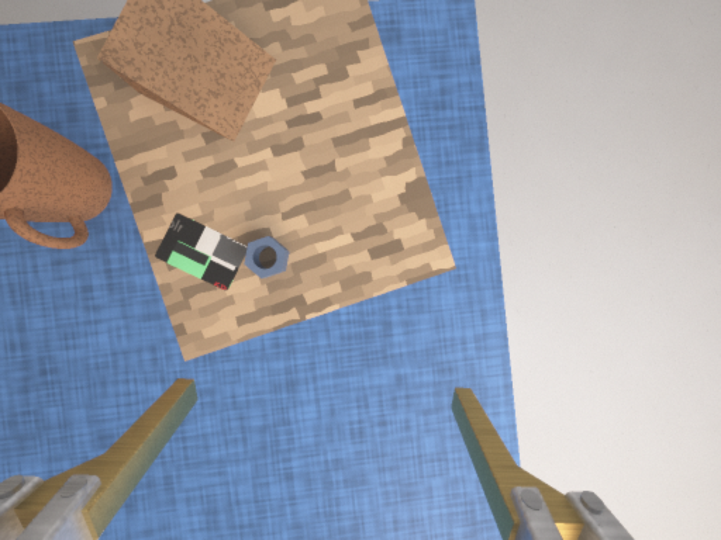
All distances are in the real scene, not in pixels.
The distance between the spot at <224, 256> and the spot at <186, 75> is 18 cm.
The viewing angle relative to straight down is 2°.
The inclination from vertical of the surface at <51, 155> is 3°.
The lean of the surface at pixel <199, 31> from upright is 66°.
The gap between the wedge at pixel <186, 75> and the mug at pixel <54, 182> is 8 cm.
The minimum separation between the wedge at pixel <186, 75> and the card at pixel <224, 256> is 10 cm.
